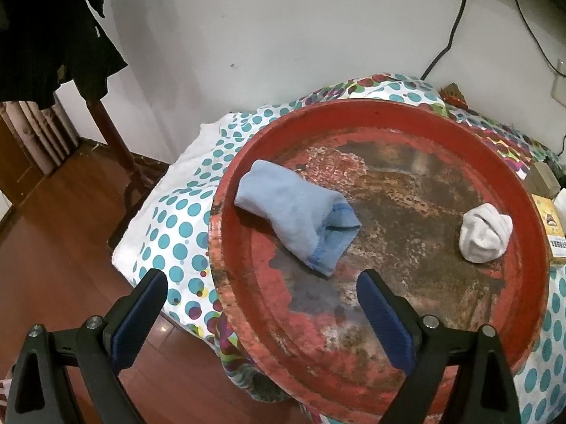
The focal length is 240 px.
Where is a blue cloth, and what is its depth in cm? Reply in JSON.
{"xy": [313, 221], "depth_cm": 16.1}
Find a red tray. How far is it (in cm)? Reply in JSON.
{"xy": [409, 170], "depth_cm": 22.7}
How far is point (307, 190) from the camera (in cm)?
16.9
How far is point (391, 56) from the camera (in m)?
0.341
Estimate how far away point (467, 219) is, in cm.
15.2
